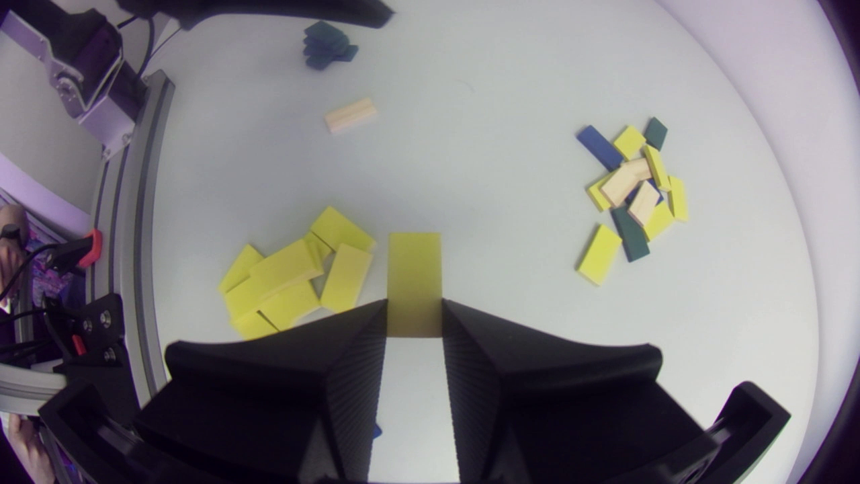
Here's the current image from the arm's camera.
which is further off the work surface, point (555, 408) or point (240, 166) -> point (555, 408)
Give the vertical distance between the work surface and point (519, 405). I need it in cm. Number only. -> 13.2
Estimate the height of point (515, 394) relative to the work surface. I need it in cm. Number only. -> 13.5
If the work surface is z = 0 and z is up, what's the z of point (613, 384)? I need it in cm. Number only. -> 13.6
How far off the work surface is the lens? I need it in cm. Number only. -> 19.0
